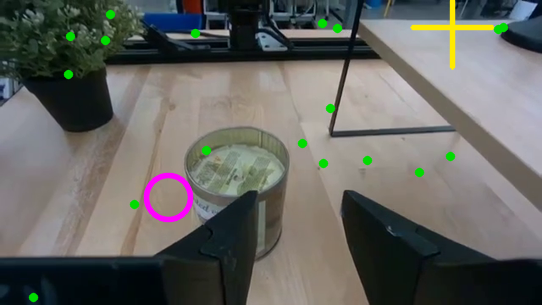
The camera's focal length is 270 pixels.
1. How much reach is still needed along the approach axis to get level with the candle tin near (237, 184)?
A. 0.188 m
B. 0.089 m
B. 0.089 m
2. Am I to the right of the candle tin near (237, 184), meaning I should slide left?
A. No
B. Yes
B. Yes
